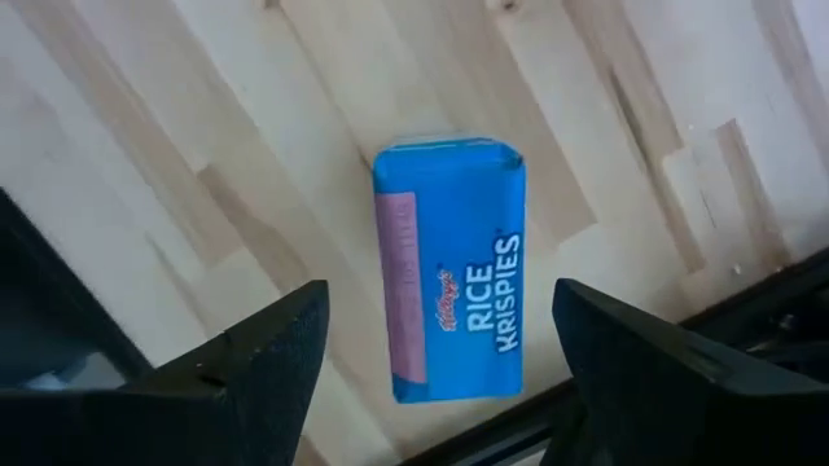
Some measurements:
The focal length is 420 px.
Gripper-to-blue cereal box at column 450, row 266 alignment offset, please.
Answer: Left by 0.0 centimetres; up by 0.8 centimetres
